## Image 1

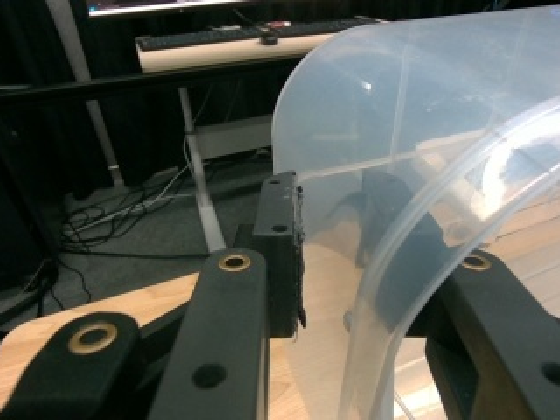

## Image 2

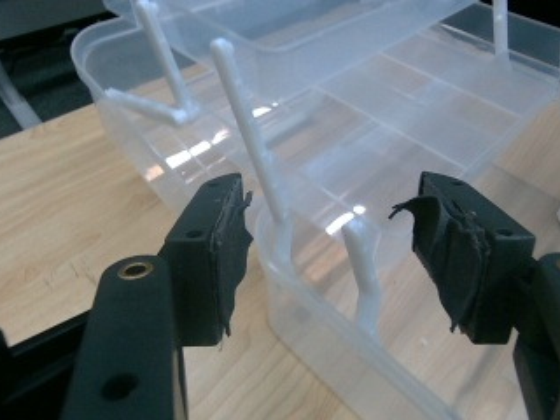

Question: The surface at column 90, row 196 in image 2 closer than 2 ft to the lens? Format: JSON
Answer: {"estimate": true}

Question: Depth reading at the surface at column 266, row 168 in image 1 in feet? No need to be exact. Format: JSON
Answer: {"estimate_ft": 7}

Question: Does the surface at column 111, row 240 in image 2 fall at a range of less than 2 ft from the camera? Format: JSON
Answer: {"estimate": true}

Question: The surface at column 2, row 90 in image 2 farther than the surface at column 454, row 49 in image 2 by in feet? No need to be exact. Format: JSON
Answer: {"estimate_ft": 4}

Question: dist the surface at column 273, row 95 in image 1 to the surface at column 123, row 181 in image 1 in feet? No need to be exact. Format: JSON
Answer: {"estimate_ft": 3}

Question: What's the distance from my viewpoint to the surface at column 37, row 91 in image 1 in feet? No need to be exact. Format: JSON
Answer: {"estimate_ft": 3}

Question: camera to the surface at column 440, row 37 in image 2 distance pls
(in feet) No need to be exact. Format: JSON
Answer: {"estimate_ft": 1}

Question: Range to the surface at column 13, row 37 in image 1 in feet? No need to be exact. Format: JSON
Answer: {"estimate_ft": 5}

